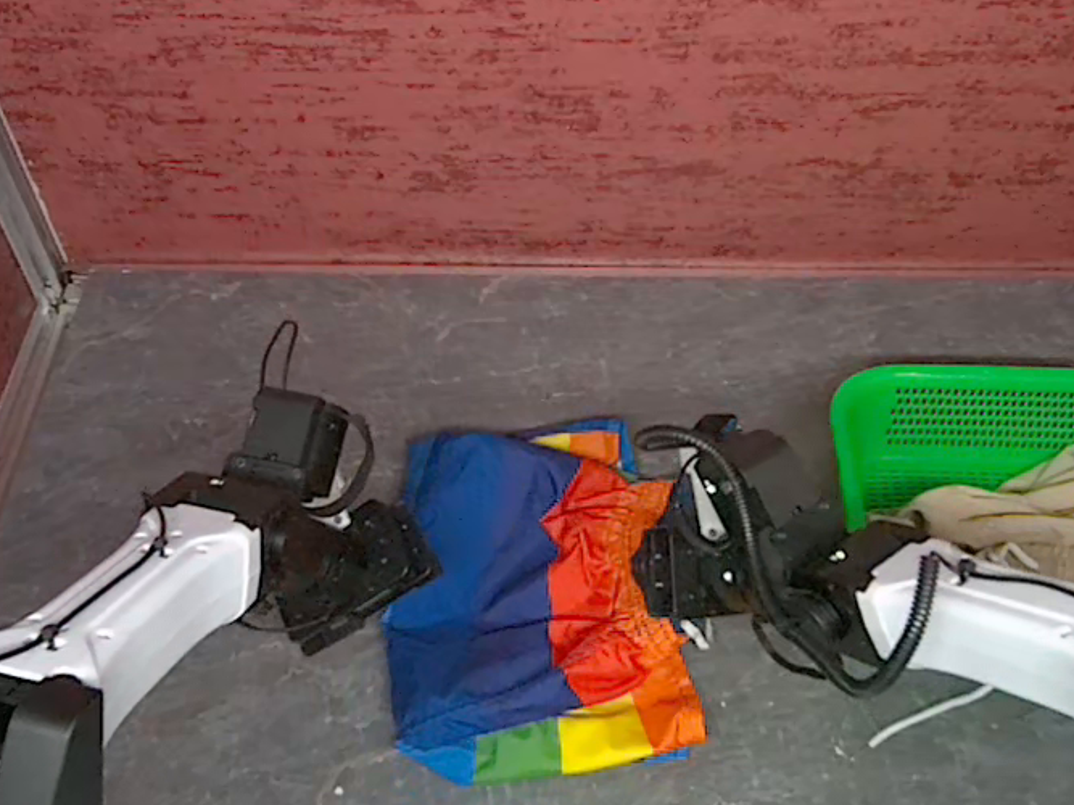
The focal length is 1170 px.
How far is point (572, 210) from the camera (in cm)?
120.6
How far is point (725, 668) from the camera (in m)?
0.96
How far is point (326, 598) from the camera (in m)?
0.80
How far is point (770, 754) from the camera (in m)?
0.91
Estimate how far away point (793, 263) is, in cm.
127.8
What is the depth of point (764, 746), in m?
0.92
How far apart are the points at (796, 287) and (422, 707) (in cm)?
61.2
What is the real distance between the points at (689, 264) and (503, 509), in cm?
41.0
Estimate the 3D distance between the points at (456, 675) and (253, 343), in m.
0.45
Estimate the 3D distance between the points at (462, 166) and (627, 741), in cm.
58.0
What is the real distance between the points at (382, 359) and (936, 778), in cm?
63.4
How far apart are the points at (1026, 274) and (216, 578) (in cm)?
97.7
